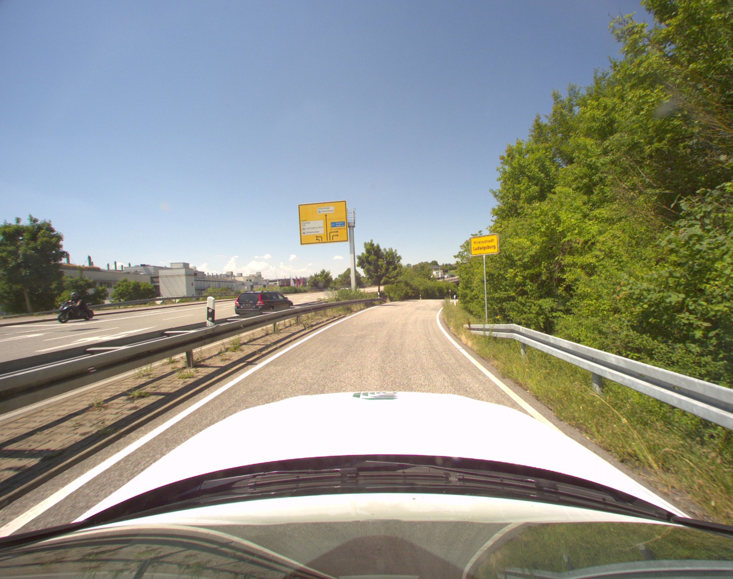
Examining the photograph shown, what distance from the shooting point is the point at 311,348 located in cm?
712

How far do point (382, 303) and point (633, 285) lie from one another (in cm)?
2486

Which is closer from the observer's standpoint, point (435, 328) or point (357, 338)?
point (357, 338)

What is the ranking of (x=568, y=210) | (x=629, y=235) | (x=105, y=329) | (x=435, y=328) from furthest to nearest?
(x=105, y=329) → (x=435, y=328) → (x=568, y=210) → (x=629, y=235)

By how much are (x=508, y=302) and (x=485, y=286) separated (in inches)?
46.6

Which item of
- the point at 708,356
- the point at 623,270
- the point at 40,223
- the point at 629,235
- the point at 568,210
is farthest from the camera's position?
the point at 40,223

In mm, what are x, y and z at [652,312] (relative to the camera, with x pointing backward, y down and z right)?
(-4224, 370, 4329)

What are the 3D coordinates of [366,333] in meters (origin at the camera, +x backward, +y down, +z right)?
(-9.51, 1.55, -0.19)

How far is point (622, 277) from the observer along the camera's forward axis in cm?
463

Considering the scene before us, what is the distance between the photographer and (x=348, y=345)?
751 cm

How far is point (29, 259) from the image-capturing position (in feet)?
69.3

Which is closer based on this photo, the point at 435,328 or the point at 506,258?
the point at 506,258

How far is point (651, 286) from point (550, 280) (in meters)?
4.42

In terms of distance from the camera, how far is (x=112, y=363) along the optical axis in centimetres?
332

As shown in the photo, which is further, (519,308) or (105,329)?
(105,329)

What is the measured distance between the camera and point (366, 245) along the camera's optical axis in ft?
116

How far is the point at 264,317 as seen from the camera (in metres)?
7.48

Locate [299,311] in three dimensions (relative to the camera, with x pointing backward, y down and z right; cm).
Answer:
(-1034, 89, -274)

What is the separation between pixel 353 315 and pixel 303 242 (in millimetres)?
10775

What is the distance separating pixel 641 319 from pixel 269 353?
22.6 ft

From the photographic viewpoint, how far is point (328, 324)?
11.7 meters

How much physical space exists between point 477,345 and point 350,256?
58.8ft

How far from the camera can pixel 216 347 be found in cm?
695
